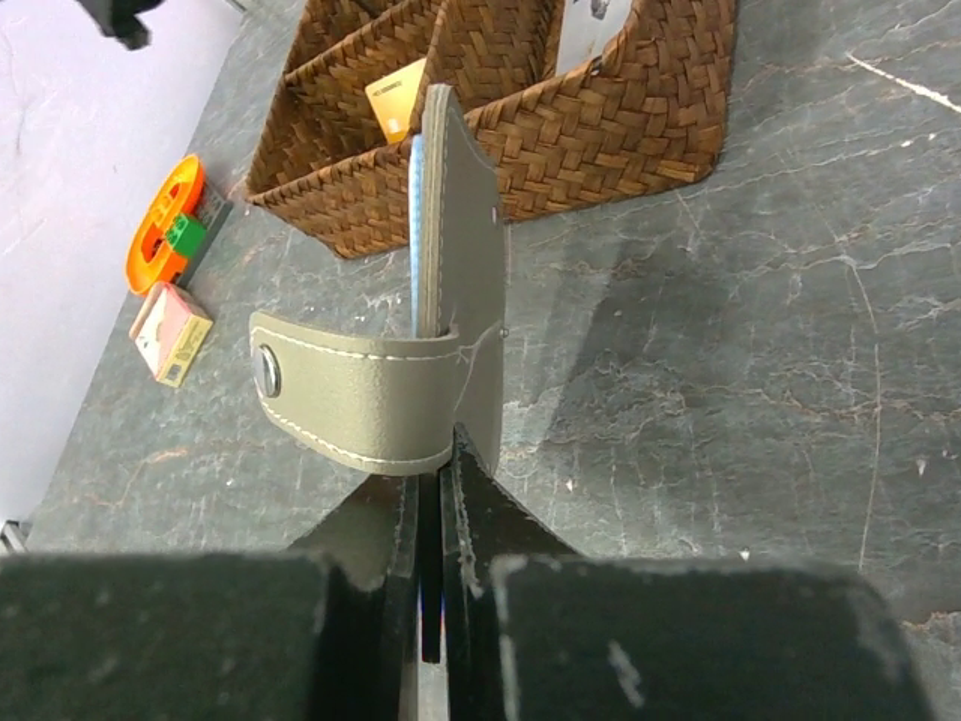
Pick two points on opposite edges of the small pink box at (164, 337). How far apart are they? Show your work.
Physical size ≈ 7.2 cm
Edge pixels: (149, 367), (188, 294)
Size in pixels = √((188 − 149)² + (367 − 294)²) = 83 px
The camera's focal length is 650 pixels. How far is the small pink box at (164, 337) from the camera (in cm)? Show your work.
Depth = focal length × physical size / size in pixels = 650 × 7.2 / 83 = 56.4 cm
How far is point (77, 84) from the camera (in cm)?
74.0
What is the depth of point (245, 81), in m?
0.696
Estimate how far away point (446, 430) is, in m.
0.106
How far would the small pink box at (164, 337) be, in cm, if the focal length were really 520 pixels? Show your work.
Depth = focal length × physical size / size in pixels = 520 × 7.2 / 83 = 45.1 cm
